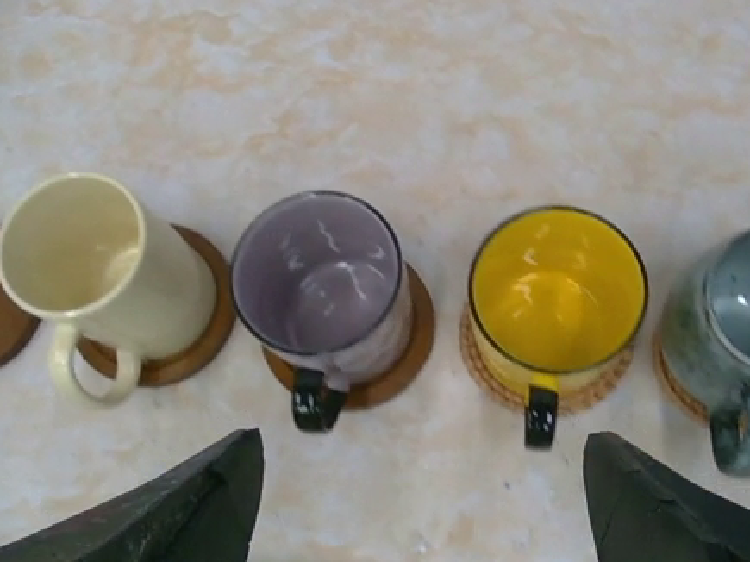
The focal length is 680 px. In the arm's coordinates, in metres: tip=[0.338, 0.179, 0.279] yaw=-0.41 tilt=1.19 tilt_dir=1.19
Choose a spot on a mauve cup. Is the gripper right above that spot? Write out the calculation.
Mauve cup: pixel (321, 290)
Where the gripper would land: (465, 530)
Gap right in the image ≈ -0.088 m
Gap up in the image ≈ 0.144 m
Image right, in the arm's axes = (cos(yaw), sin(yaw)) = (cos(-0.41), sin(-0.41)) = (0.917, -0.399)
Image up, in the arm's axes = (-sin(yaw), cos(yaw)) = (0.399, 0.917)
Move = gap right × image right + gap up × image up = -0.088 × (0.917, -0.399) + 0.144 × (0.399, 0.917) = (-0.023, 0.167) m
New position = tip + move = (0.338, 0.179) + (-0.023, 0.167) = (0.315, 0.346) m
Distance to move = √((-0.023)² + 0.167²) = 0.169 m
Lined up (within 0.02 m)? 0.169 ≥ 0.02, so no
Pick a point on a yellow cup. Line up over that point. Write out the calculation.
Yellow cup: pixel (557, 281)
Where the gripper would land: (465, 530)
Gap right in the image ≈ 0.058 m
Gap up in the image ≈ 0.144 m
Image right, in the arm's axes = (cos(yaw), sin(yaw)) = (cos(-0.41), sin(-0.41)) = (0.917, -0.399)
Image up, in the arm's axes = (-sin(yaw), cos(yaw)) = (0.399, 0.917)
Move = gap right × image right + gap up × image up = 0.058 × (0.917, -0.399) + 0.144 × (0.399, 0.917) = (0.111, 0.109) m
New position = tip + move = (0.338, 0.179) + (0.111, 0.109) = (0.449, 0.288) m
Distance to move = √(0.111² + 0.109²) = 0.156 m
Lined up before moving (within 0.02 m)? 0.156 ≥ 0.02, so no
